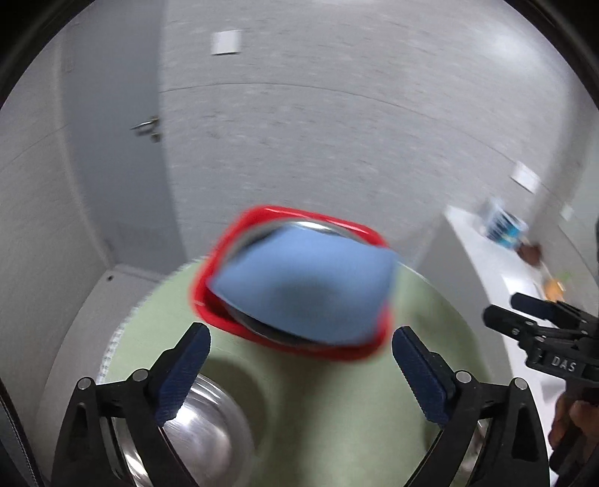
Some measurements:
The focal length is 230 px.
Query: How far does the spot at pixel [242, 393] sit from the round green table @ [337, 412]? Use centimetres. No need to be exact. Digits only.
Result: 11
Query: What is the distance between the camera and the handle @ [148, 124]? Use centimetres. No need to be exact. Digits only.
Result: 56
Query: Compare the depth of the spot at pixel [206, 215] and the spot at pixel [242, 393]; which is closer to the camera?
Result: spot at pixel [242, 393]
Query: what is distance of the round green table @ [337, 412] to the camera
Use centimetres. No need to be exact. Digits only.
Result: 22
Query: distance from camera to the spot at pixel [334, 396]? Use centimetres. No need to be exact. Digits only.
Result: 24
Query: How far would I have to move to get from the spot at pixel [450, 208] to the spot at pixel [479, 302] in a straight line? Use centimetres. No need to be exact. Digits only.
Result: 39
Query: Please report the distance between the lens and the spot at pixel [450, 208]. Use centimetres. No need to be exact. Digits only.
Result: 78
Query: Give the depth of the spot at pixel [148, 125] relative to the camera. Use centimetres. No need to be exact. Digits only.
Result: 57
